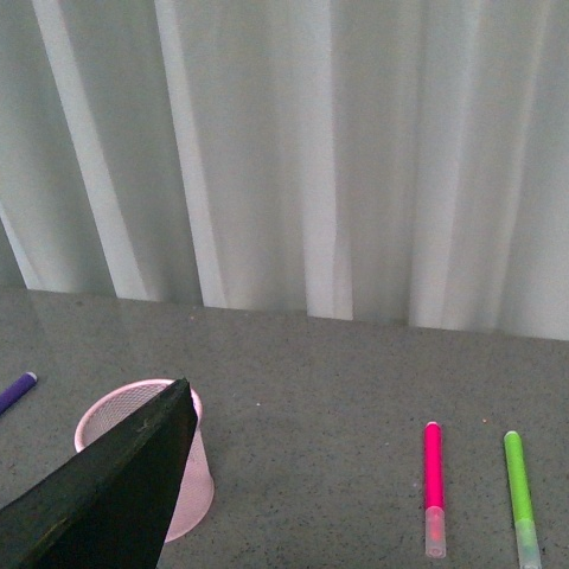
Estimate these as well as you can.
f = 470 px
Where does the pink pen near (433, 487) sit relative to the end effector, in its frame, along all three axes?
Right: 0.070 m / down: 0.280 m / forward: 0.190 m.

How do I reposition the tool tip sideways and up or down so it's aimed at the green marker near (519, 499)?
Right: 0.140 m / down: 0.276 m.

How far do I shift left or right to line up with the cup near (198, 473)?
Left: 0.125 m.

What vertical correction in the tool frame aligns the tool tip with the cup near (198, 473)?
Down: 0.251 m.

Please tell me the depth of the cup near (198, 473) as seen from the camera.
0.383 m.

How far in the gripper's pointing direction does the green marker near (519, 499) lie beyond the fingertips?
0.175 m.

